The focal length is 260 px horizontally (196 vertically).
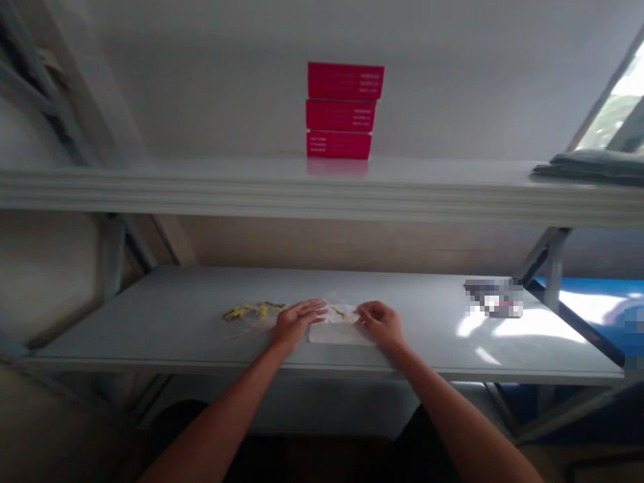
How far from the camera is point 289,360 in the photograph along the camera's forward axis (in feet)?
1.586

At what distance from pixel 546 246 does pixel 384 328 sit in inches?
23.17

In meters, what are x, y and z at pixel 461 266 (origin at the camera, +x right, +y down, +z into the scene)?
(0.597, 0.142, 1.041)

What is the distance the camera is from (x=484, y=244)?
1009mm

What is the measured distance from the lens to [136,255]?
783 millimetres

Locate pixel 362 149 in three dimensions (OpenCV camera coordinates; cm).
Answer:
(6.9, -19.9, 44.1)

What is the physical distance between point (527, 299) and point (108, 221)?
1161 millimetres

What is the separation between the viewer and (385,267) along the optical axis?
3.574 ft

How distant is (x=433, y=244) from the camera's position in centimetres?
103.0

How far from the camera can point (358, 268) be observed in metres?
1.094

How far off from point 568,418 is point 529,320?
0.491 meters

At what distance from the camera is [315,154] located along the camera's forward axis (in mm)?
455

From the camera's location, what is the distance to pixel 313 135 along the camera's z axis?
17.38 inches

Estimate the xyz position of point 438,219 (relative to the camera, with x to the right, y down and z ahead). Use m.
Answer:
(0.119, -0.029, 0.258)

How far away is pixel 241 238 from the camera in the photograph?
1.002 m
